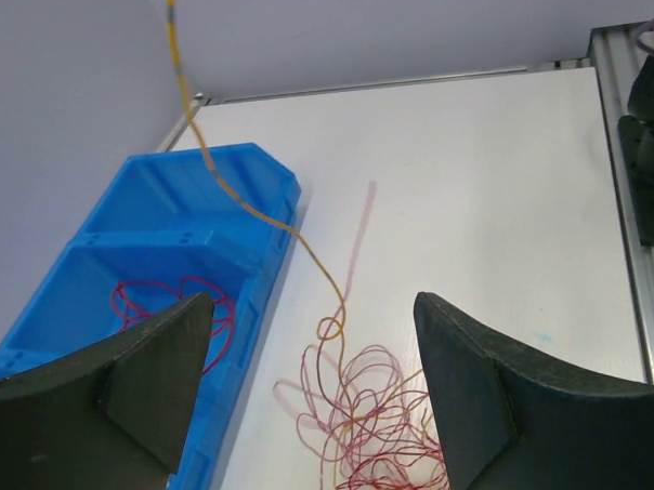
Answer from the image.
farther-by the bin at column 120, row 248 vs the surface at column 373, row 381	67mm
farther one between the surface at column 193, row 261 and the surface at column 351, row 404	the surface at column 193, row 261
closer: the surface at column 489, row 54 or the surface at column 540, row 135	the surface at column 540, row 135
